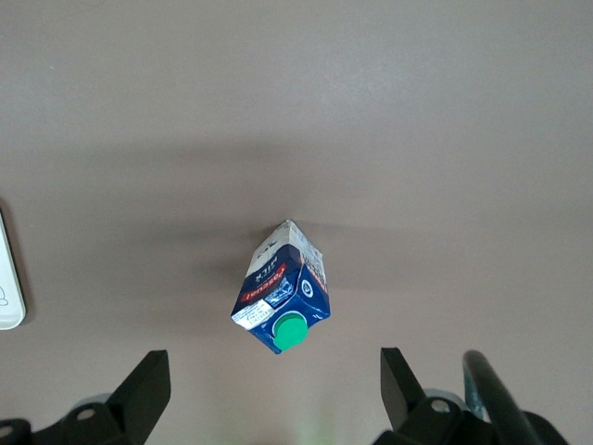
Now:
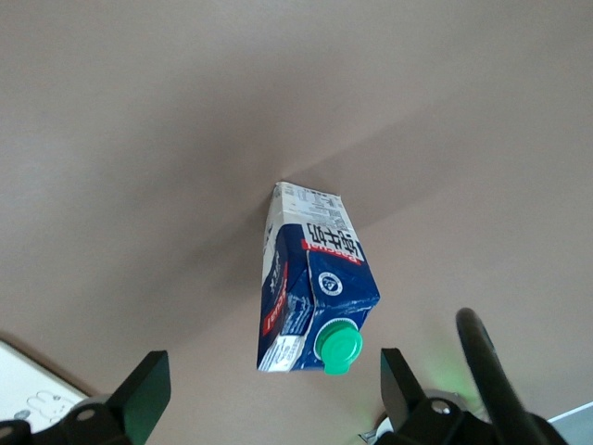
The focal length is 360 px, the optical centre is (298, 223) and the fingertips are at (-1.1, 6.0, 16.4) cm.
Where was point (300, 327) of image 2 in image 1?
[277, 303]
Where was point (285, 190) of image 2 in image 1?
[292, 227]
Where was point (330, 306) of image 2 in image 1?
[302, 300]
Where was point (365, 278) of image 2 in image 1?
[326, 300]
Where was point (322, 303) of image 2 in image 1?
[299, 295]
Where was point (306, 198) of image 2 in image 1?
[302, 240]
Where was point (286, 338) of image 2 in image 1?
[264, 304]
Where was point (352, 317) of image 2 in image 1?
[307, 318]
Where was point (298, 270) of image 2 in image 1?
[292, 269]
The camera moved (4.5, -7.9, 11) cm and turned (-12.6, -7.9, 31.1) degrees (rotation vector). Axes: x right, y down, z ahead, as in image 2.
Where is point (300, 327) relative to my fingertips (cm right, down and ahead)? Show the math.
In image 1: (277, 303)
Lens distortion: small
Without the rotation = (277, 303) rotated by (12.6, 7.9, -31.1) degrees = (347, 213)
Shift in y = 213 − 327 = -114 px
Pixels from centre = 213 − 223 = -10 px
Depth = (focal length × move down − pixels from centre × move ahead) / shift = (360 × (-7.9) − (-10) × 11) / (-114) = (-2844 − (-110)) / (-114) = -2734 / (-114) = 24.0 cm
Right of the camera = (x − centre x) × depth / focal length = (300 − 298) × 24.0 / 360 = 0.1 cm
Down from the camera = (y − centre y) × depth / focal length = (327 − 223) × 24.0 / 360 = 6.9 cm
From the fingertips = (right, down, depth) − fingertips = (0.1, 6.9, 24.0) − (-1.1, 6.0, 16.4) = (1.2, 0.9, 7.6) cm
Would closing now pinch that exact spot? no
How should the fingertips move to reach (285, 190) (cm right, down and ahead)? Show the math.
In image 1: (292, 227)
Lens distortion: small
Without the rotation = (292, 227) rotated by (12.6, 7.9, -31.1) degrees = (322, 139)
Shift in y = 139 − 190 = -51 px
Pixels from centre = 139 − 223 = -84 px
Depth = (focal length × move down − pixels from centre × move ahead) / shift = (360 × (-7.9) − (-84) × 11) / (-51) = (-2844 − (-924)) / (-51) = -1920 / (-51) = 37.6 cm
Right of the camera = (x − centre x) × depth / focal length = (285 − 298) × 37.6 / 360 = -1.4 cm
Down from the camera = (y − centre y) × depth / focal length = (190 − 223) × 37.6 / 360 = -3.4 cm
From the fingertips = (right, down, depth) − fingertips = (-1.4, -3.4, 37.6) − (-1.1, 6.0, 16.4) = (-0.3, -9.4, 21.2) cm
Would closing now pinch that exact spot? no
